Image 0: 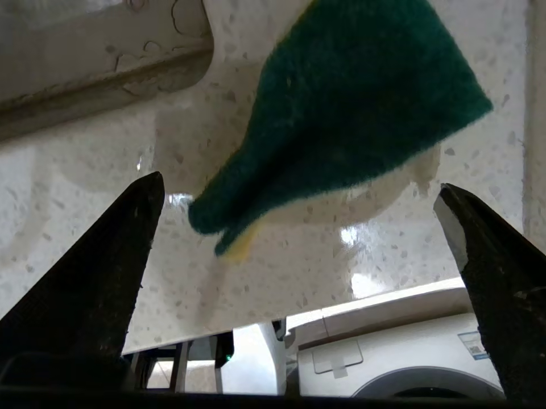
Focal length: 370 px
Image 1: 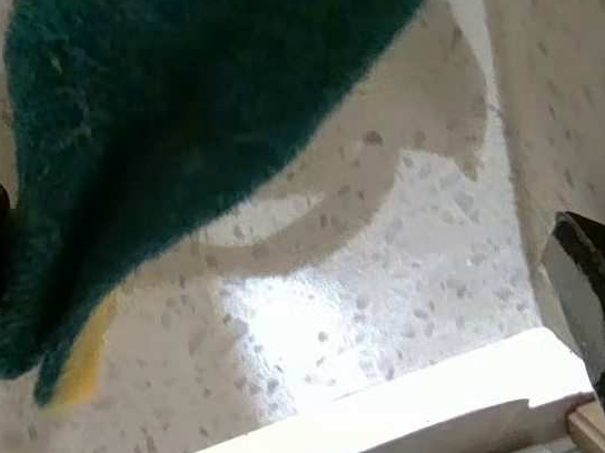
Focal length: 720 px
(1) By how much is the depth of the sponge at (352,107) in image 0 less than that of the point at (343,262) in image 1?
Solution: 1.4 in.
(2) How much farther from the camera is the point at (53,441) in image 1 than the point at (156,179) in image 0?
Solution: 1.2 in.
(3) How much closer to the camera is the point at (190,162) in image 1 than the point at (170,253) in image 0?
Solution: 1.1 in.
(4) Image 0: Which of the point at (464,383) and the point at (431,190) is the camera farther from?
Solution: The point at (464,383).
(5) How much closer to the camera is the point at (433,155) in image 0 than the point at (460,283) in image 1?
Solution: 1.1 in.
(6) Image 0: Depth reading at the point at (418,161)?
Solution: Roughly 5.3 in.
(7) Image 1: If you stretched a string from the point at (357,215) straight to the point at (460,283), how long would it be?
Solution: Roughly 1.2 in.
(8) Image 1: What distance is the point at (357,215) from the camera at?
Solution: Roughly 5.9 in.
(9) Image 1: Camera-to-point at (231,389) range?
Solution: Roughly 6.1 in.
